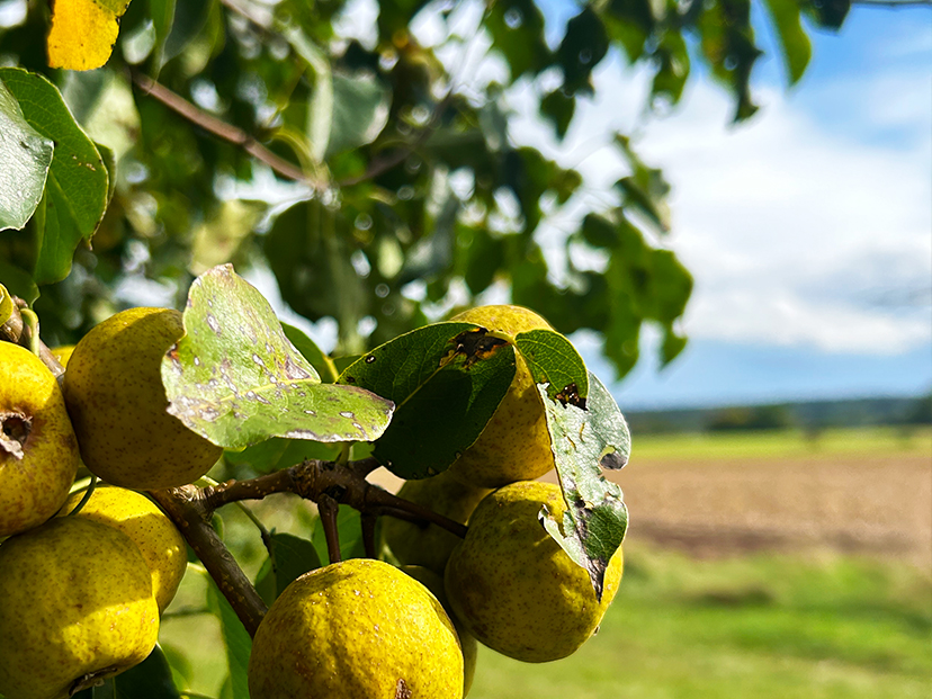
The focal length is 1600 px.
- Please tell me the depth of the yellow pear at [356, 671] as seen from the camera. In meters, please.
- Approximately 0.326 m.
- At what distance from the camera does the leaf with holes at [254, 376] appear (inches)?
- Approximately 12.4 in.
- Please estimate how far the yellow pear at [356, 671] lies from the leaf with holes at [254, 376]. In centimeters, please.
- Approximately 6.4 cm.
